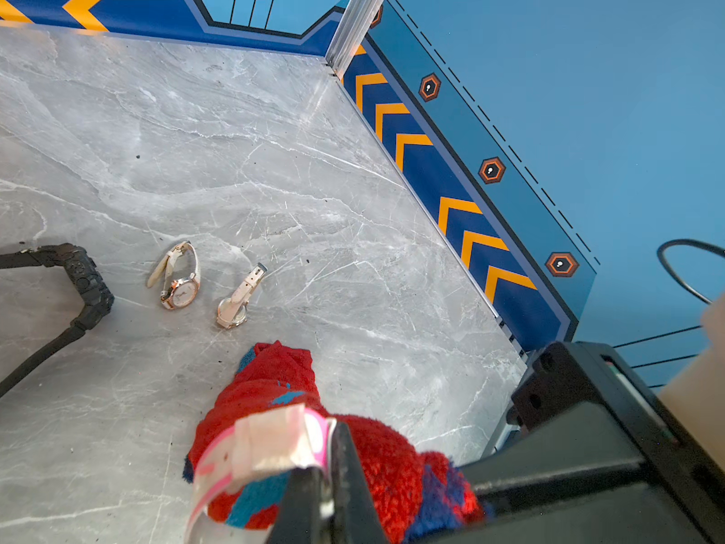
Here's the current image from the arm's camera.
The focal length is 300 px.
lens-to-pixel (x=102, y=252) distance (centimeters): 26
the pink watch at (x=269, y=443) depth (from camera) (centimeters): 7
measured distance pixel (x=570, y=261) to the pink watch at (x=269, y=443) (centimeters): 63
camera-to-pixel (x=359, y=334) distance (centimeters): 40
